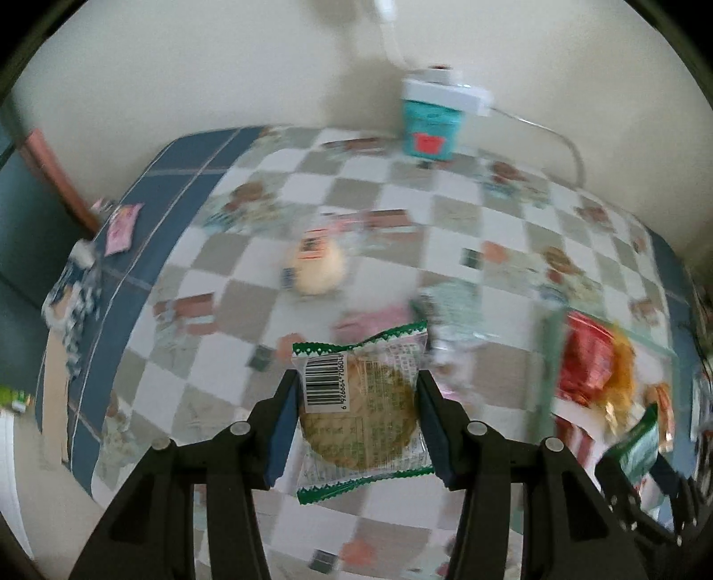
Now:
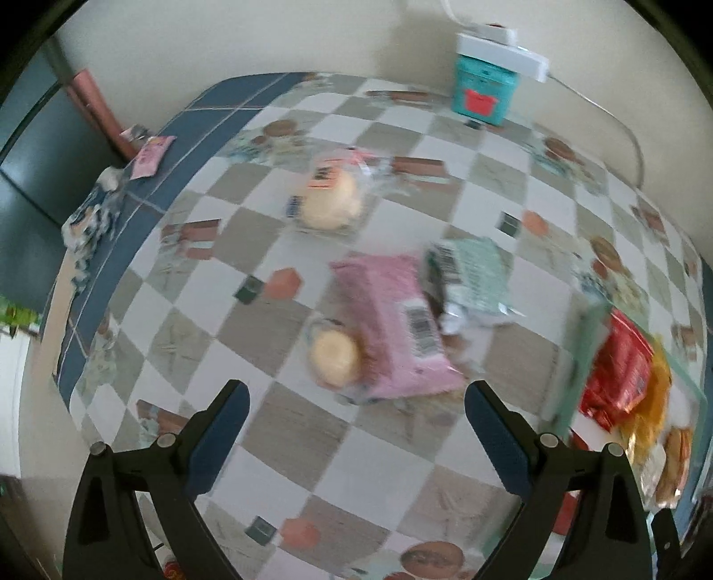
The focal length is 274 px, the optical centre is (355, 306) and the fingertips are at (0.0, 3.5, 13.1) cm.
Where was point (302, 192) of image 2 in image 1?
[293, 262]
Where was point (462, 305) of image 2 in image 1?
[448, 340]
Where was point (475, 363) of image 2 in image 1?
[465, 382]
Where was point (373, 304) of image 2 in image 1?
[376, 355]
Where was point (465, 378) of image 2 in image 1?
[463, 396]
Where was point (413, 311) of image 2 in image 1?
[410, 353]
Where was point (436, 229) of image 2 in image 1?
[412, 276]
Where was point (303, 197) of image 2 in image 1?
[296, 269]
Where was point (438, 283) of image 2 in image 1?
[424, 326]
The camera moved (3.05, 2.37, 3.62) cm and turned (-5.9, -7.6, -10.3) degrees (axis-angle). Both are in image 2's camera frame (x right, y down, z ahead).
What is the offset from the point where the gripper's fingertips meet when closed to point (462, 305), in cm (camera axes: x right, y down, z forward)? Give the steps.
In image 1: (448, 340)
Lens distortion: too large to triangulate
Estimated depth ≈ 17.7 cm
Right of the camera ≈ 7.3 cm
Down from the camera ≈ -0.1 cm
Offset = (right, down, depth) − fingertips = (7.3, -0.1, 17.7) − (0.0, 3.5, 13.1) = (7.3, -3.6, 4.6) cm
Between the fingers? no
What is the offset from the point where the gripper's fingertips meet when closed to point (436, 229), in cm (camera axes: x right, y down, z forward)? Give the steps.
In image 1: (412, 276)
Lens distortion: too large to triangulate
Estimated depth ≈ 22.8 cm
Right of the camera ≈ 7.2 cm
Down from the camera ≈ -6.9 cm
Offset = (right, down, depth) − fingertips = (7.2, -6.9, 22.8) − (0.0, 3.5, 13.1) = (7.2, -10.4, 9.7) cm
Between the fingers? no
